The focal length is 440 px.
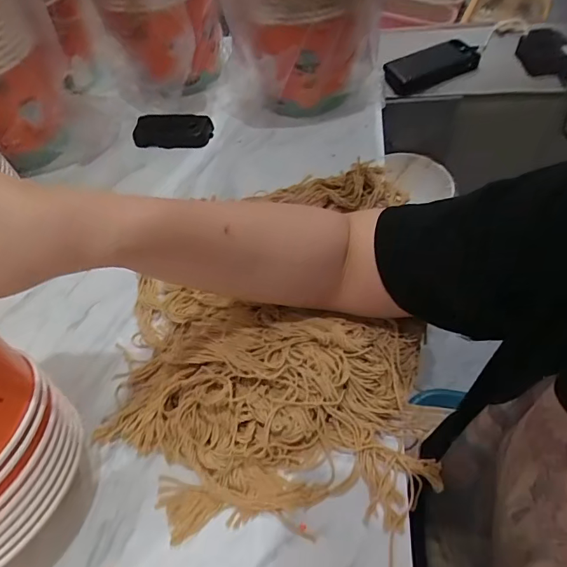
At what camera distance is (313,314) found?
392mm

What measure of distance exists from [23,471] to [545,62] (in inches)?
34.83

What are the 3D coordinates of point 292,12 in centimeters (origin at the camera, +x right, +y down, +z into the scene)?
(1.0, -29.3, 47.4)

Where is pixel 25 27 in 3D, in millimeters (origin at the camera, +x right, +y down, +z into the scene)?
(-290, -288, 492)

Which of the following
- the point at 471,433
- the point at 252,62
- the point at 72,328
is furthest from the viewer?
the point at 252,62

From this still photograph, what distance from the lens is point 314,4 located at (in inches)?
18.55

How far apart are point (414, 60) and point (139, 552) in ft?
2.578

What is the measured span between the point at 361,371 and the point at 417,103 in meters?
0.536

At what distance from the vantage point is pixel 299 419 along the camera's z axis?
34.4 cm

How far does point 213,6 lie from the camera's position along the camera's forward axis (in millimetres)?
587

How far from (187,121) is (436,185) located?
42.1 cm

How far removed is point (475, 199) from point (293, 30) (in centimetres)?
31.1

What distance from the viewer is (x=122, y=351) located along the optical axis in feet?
1.405

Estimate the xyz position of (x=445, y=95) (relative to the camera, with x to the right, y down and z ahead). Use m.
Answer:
(0.270, -0.314, 0.728)

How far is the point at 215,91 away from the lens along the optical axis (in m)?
0.640

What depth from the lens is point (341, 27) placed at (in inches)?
19.79

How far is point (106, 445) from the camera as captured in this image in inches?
14.73

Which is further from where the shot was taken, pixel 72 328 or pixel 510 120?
pixel 510 120

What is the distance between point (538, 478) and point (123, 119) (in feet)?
2.146

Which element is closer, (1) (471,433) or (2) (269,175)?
(1) (471,433)

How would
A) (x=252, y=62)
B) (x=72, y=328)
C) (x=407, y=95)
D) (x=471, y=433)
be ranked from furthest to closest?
(x=407, y=95)
(x=252, y=62)
(x=72, y=328)
(x=471, y=433)

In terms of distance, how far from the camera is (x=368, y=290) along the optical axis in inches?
14.35

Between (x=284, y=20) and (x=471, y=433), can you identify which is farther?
(x=284, y=20)
